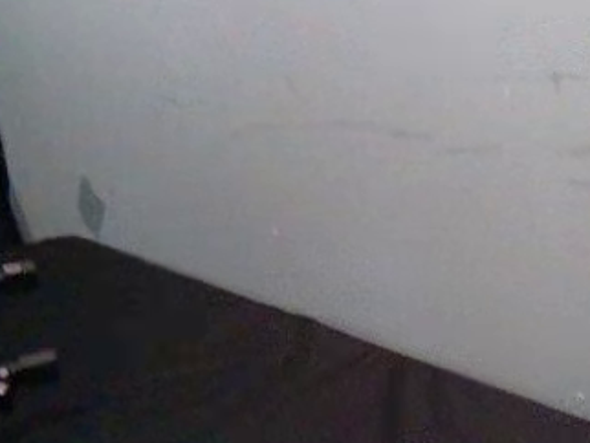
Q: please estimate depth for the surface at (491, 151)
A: 0.441 m
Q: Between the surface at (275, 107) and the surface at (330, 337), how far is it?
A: 0.190 m
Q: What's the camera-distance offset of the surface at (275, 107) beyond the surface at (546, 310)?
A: 0.130 m
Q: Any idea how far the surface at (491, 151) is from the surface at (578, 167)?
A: 0.058 m
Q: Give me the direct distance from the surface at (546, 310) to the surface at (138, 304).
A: 0.409 m
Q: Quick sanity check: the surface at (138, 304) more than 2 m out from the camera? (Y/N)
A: N
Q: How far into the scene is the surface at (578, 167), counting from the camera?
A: 0.401 m
